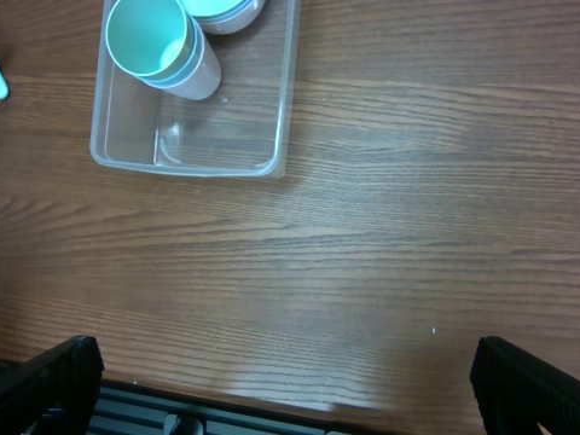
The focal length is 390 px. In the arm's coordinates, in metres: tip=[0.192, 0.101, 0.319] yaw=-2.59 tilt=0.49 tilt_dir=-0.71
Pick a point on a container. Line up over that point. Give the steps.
Container: at (167, 134)
Spot straight below the gripper: (331, 258)
Offset right in the picture ≈ -0.193 m
Offset up in the picture ≈ 0.143 m
Picture right, in the arm's axes = (cos(yaw), sin(yaw)) = (cos(-2.59), sin(-2.59)) = (-0.852, -0.524)
Picture up, in the arm's axes = (-sin(yaw), cos(yaw)) = (0.524, -0.852)
Move = offset right * picture right + offset up * picture up = -0.193 * (-0.852, -0.524) + 0.143 * (0.524, -0.852) = (0.239, -0.021) m
Target = tip + move = (0.192, 0.101) + (0.239, -0.021) = (0.431, 0.080) m
Length of the move = sqrt(0.239^2 + (-0.021)^2) = 0.240 m
Lined up before moving (within 0.02 m)? 0.240 >= 0.02, so no
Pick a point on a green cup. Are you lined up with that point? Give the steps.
Green cup: at (148, 32)
Spot straight below the gripper: (331, 258)
Offset right in the picture ≈ -0.168 m
Offset up in the picture ≈ 0.218 m
Picture right, in the arm's axes = (cos(yaw), sin(yaw)) = (cos(-2.59), sin(-2.59)) = (-0.852, -0.524)
Picture up, in the arm's axes = (-sin(yaw), cos(yaw)) = (0.524, -0.852)
Move = offset right * picture right + offset up * picture up = -0.168 * (-0.852, -0.524) + 0.218 * (0.524, -0.852) = (0.257, -0.098) m
Target = tip + move = (0.192, 0.101) + (0.257, -0.098) = (0.449, 0.003) m
Length of the move = sqrt(0.257^2 + (-0.098)^2) = 0.275 m
Lined up (within 0.02 m)? 0.275 >= 0.02, so no
